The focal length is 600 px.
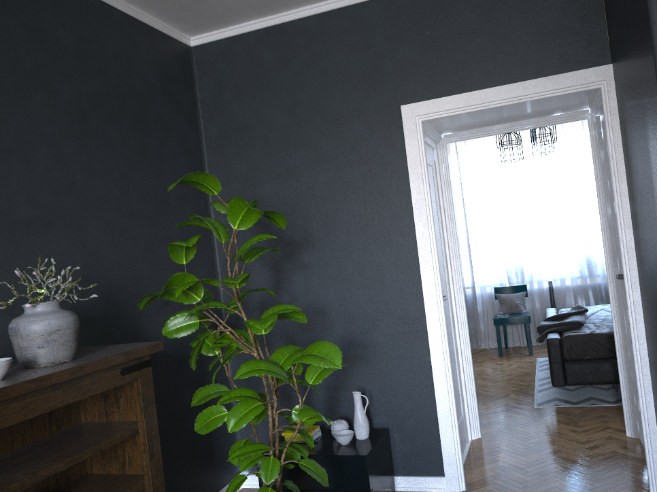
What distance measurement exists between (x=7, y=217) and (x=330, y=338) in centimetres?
197

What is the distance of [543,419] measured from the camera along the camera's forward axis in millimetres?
4637

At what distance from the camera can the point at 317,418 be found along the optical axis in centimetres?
260

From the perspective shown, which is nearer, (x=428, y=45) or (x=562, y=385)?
(x=428, y=45)

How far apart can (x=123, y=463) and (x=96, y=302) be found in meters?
0.78

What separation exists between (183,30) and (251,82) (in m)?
0.54

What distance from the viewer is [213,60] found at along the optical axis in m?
3.99

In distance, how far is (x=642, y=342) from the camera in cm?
314

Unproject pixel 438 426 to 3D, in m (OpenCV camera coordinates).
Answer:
(0.65, 1.07, 3.55)

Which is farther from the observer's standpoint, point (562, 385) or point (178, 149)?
point (562, 385)

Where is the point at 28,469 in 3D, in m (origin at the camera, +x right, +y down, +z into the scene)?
(-1.03, 0.77, 2.06)

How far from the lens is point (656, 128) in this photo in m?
2.23

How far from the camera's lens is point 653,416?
10.3ft

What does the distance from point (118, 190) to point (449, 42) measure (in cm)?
202

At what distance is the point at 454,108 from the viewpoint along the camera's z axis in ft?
11.3

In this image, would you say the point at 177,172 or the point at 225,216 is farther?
the point at 225,216

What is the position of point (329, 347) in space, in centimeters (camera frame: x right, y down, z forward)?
(0, 41, 242)

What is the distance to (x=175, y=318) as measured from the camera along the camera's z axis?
9.37 feet

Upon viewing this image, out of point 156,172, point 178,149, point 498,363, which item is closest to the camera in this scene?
point 156,172

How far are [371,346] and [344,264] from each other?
20.8 inches

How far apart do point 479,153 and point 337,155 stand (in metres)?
4.60

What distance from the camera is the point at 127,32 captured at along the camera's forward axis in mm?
3407

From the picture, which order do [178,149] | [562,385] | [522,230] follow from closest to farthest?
1. [178,149]
2. [562,385]
3. [522,230]
